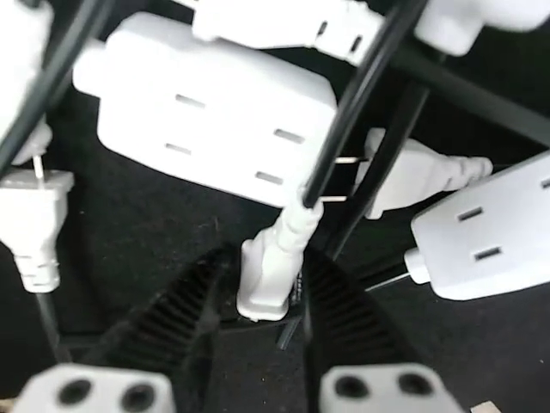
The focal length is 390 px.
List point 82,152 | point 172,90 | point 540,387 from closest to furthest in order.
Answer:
1. point 172,90
2. point 82,152
3. point 540,387

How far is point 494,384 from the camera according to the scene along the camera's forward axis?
20.5 cm

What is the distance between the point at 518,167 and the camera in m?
0.104

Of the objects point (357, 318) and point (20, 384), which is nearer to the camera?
point (357, 318)

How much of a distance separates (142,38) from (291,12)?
0.028 metres

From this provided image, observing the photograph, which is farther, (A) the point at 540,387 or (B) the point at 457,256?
(A) the point at 540,387

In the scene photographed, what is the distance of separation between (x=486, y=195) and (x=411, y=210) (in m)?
0.024

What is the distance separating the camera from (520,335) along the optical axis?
178 millimetres

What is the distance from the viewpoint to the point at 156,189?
117mm

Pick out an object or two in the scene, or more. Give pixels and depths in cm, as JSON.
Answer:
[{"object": "white outlet block", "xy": [216, 113], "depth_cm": 8.0}, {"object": "white two-prong plug", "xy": [267, 288], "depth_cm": 11.7}]

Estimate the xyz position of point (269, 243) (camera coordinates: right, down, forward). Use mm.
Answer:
(0, 12, 110)

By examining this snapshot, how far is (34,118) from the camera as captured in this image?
0.265 feet

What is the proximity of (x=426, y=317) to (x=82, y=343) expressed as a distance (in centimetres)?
13.8

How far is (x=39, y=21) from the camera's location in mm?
70

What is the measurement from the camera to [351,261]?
0.463ft

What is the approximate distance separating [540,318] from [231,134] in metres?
0.166

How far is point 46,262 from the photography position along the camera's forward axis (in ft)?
0.376

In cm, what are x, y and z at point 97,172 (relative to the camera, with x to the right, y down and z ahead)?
(-5.0, -0.8, 11.3)
